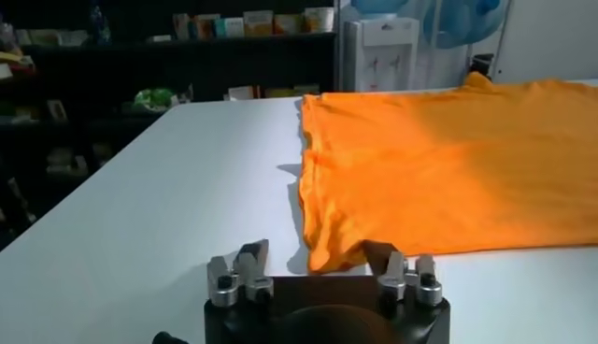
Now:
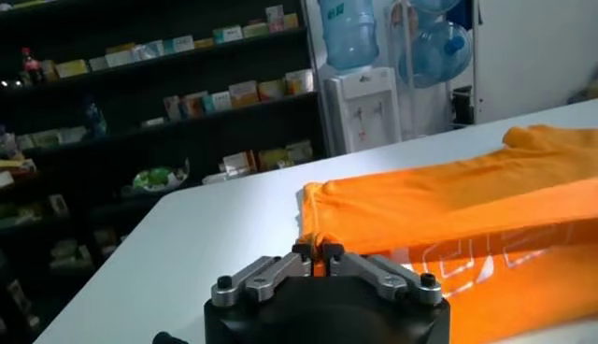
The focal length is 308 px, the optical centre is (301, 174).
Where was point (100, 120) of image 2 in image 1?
[104, 26]
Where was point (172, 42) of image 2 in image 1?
out of view
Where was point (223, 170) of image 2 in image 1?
[228, 100]
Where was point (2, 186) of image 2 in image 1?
[1, 78]
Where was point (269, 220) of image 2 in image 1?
[279, 138]
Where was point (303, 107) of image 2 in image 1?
[318, 48]
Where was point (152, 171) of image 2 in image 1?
[155, 91]
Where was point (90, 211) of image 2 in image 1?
[88, 122]
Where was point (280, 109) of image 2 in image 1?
[294, 47]
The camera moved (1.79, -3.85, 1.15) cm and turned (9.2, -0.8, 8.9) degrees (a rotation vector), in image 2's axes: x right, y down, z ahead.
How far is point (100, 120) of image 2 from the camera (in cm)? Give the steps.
In image 1: (104, 26)
Lens distortion: small
Without the rotation = (104, 26) rotated by (-9.2, 0.8, -8.9) degrees = (105, 113)
Disparity in y = 113 - 120 = -7 px, too small to triangulate
Estimated depth ≈ 161.5 cm
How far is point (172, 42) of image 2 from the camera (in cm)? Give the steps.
In image 1: out of view, so can't triangulate
Estimated depth ≈ 153.4 cm
